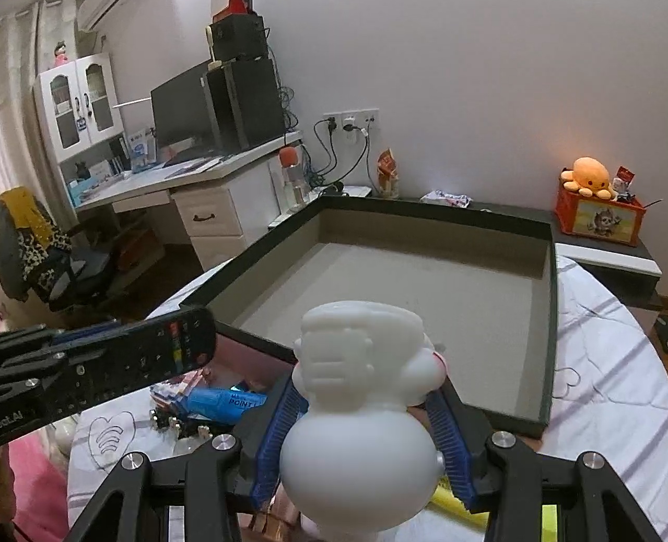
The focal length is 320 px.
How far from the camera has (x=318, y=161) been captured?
1.413m

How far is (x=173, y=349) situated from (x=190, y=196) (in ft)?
3.565

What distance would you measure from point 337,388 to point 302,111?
1444mm

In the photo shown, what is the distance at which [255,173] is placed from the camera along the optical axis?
113.4 centimetres

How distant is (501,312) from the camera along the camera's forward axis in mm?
254

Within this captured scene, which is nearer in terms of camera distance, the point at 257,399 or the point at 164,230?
the point at 257,399

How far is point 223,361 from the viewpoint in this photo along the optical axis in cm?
25.6

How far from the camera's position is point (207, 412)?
198 millimetres

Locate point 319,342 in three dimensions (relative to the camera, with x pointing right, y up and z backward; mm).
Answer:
(-4, -18, -80)

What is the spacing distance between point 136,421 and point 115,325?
141mm

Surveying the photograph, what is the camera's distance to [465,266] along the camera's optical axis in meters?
0.320

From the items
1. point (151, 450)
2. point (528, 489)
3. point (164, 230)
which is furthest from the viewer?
point (164, 230)

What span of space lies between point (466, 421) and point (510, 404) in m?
0.145

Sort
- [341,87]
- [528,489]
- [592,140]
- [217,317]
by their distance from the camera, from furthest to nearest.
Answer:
1. [341,87]
2. [592,140]
3. [217,317]
4. [528,489]

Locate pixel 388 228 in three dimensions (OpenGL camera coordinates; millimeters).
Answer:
(64, 51, -372)

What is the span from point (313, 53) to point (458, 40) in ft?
1.919

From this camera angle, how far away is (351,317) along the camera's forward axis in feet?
0.264

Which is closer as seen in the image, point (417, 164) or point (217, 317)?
point (217, 317)

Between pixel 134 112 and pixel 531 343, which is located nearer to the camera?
pixel 531 343

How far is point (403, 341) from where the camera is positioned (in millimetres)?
78

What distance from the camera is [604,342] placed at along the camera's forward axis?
0.196 meters

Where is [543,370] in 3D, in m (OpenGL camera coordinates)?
(0.129, -0.059, -0.161)

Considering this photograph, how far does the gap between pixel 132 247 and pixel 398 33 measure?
2.094m
